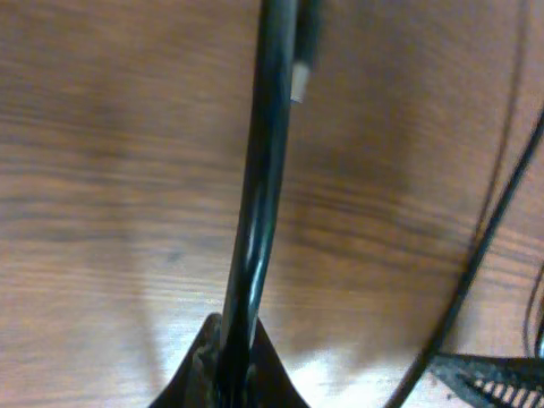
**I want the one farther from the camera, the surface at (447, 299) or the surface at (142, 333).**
The surface at (447, 299)

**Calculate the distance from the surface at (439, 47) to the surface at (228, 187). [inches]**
4.8 inches

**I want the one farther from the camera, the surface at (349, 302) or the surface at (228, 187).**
The surface at (349, 302)

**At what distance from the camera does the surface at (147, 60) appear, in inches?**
4.6 inches

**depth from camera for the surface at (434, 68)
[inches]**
7.1 inches

